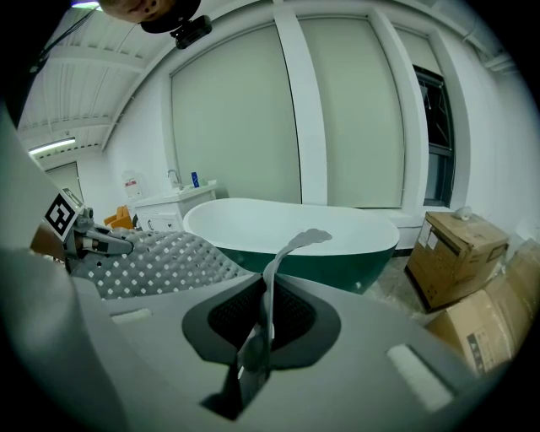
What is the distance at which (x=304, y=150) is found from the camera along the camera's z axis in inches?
33.29

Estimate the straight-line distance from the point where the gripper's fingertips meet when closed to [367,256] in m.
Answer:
0.47

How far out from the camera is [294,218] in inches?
34.97

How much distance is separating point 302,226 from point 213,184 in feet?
2.74

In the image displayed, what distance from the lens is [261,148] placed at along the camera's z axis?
1.03 m

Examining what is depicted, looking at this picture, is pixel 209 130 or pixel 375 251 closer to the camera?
pixel 375 251

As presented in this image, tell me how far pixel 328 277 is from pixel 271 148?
1013 mm

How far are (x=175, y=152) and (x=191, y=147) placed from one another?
27.1cm

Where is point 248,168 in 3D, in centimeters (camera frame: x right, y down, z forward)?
(-20.3, -42.2, 113.0)

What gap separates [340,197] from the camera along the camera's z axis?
973mm

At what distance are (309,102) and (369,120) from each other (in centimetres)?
48.9

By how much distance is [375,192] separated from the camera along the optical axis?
876 millimetres

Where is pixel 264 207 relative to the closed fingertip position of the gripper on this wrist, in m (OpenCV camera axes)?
(-0.037, -0.104, 0.835)

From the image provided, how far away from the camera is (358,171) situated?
0.86 metres

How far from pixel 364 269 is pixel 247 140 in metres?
1.22

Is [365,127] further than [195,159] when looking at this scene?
No

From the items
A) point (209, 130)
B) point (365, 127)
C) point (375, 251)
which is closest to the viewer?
point (375, 251)

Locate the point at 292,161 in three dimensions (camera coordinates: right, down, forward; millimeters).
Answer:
(183, -440, 1018)

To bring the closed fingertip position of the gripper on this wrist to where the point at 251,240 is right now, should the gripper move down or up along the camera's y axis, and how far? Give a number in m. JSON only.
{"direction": "down", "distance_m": 0.138}

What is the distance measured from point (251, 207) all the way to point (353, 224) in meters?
0.71

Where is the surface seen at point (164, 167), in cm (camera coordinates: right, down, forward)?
(-121.5, -53.7, 117.7)

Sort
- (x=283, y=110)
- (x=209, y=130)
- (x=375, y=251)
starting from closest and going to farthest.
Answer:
(x=375, y=251)
(x=283, y=110)
(x=209, y=130)

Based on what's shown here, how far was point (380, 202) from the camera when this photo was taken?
2.910 feet

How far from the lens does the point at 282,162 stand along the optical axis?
1.04 m

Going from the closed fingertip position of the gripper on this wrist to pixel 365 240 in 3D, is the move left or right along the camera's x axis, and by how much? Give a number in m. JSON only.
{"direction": "right", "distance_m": 0.561}

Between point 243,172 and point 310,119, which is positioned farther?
point 243,172

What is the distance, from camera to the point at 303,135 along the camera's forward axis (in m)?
0.81
